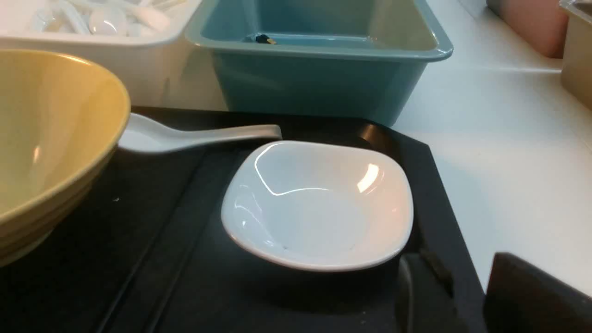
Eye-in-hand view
Input: does pixel <410, 247> sit closer to the lens than pixel <151, 316> does
Output: No.
Input: does pixel <428, 209> sit closer to the lens than pixel <163, 108> does
Output: Yes.
Input: does pixel <517, 114> sit closer to the lens than pixel <514, 230> does
Output: No.
Input: Tell me how far it is between pixel <151, 316> and pixel <514, 230>. In cm, please.
Output: 26.5 centimetres.
Input: At what distance from the camera does pixel <221, 179> appear, in cm?
Output: 35.4 centimetres.
Input: Please determine how far apart pixel <163, 108> and pixel <410, 247> are. In cm, please.
Output: 28.0 centimetres.
